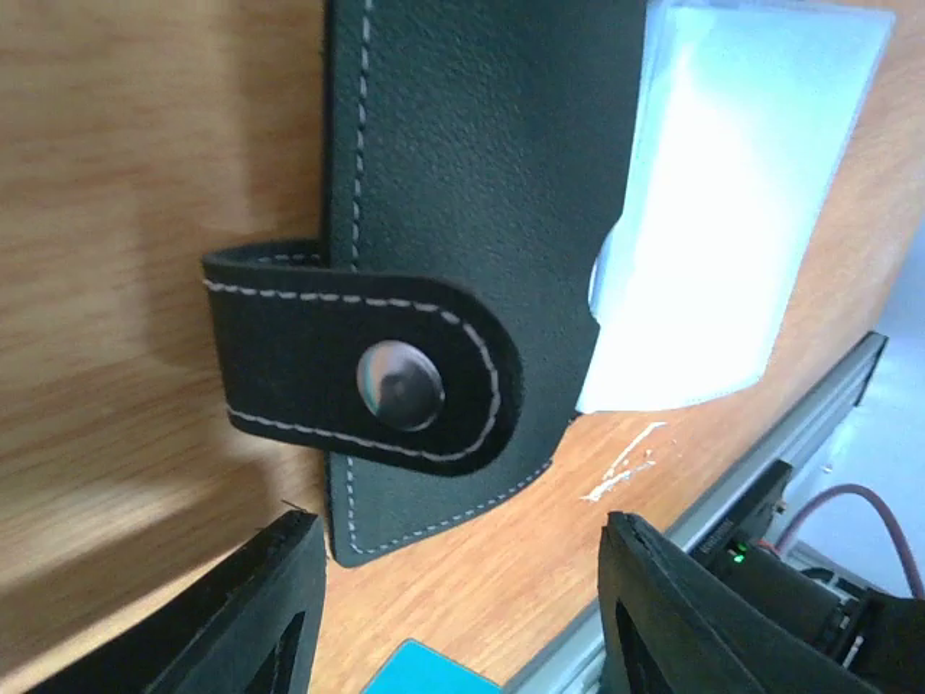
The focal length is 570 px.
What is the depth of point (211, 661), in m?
0.061
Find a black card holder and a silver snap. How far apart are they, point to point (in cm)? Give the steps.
Black card holder: pixel (483, 114), depth ≈ 7.8 cm
Silver snap: pixel (399, 383), depth ≈ 6.3 cm
Gap across the image ≈ 3.8 cm
Depth gap = 7.8 − 6.3 = 1.5 cm
Distance = √(gap across the image² + depth gap²) = √(3.8² + 1.5²) = 4.1 cm
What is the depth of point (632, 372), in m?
0.138
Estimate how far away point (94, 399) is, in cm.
7.1
